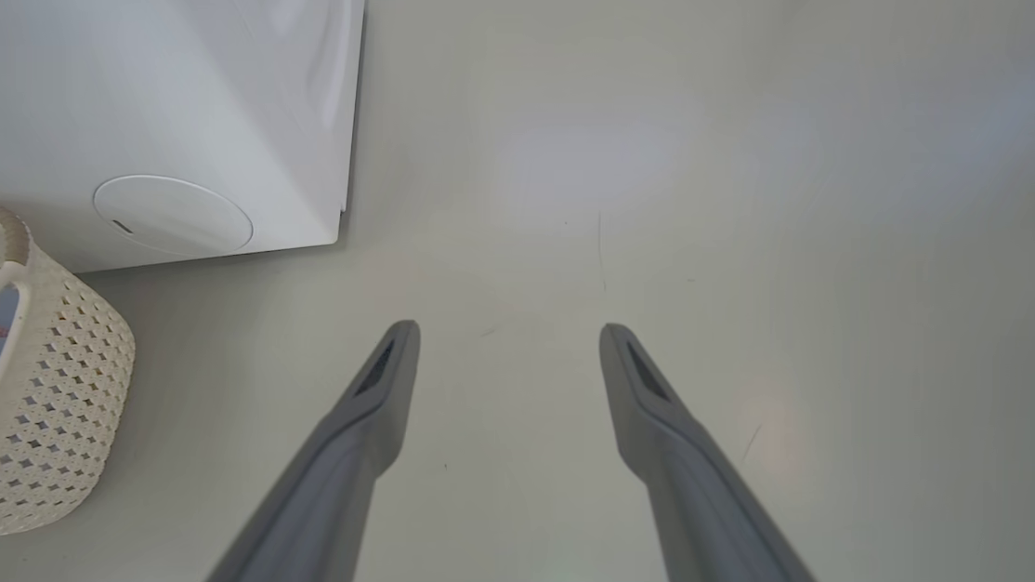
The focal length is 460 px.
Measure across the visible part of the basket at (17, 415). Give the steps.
Real span ≈ 19.9 cm
Opposite edges: (17, 218), (17, 531)
Span in pixels = 531 - 218 = 313 px
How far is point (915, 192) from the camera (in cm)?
40.4
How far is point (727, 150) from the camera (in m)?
0.44
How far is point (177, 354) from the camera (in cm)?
37.8
